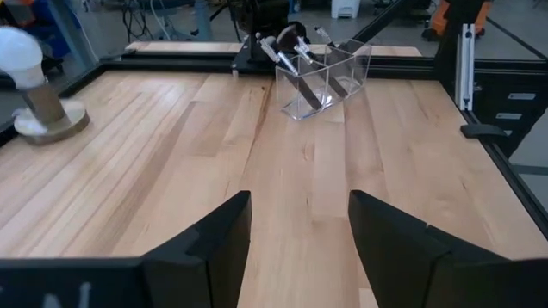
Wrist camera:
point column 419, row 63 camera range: 57.6 cm
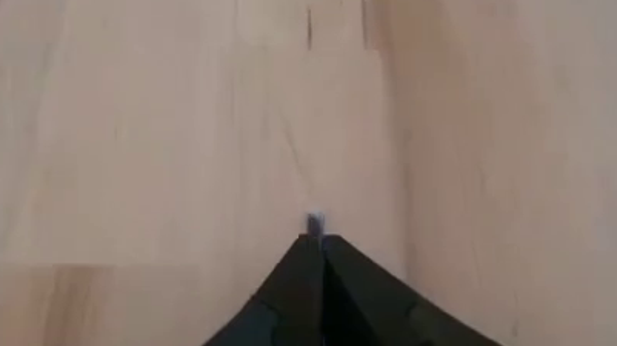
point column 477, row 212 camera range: 12.4 cm
